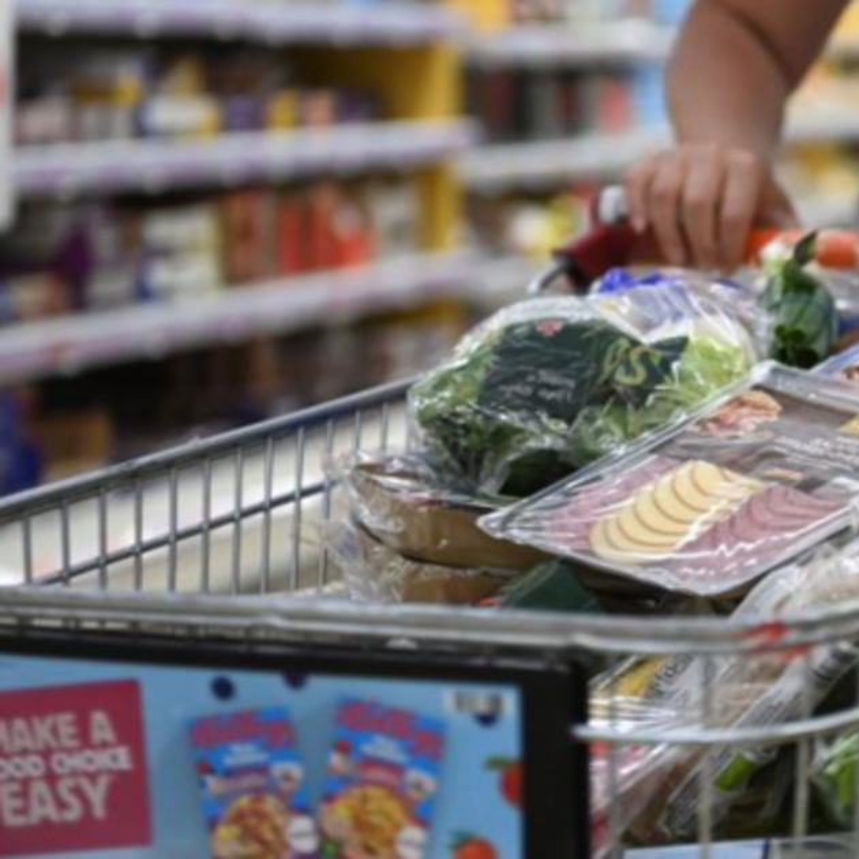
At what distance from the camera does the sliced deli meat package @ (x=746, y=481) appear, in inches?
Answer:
approx. 63.7 in
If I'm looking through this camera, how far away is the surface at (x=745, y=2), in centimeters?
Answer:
approx. 234.3 cm
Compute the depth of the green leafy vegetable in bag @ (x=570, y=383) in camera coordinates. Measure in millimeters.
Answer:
approx. 1724 mm
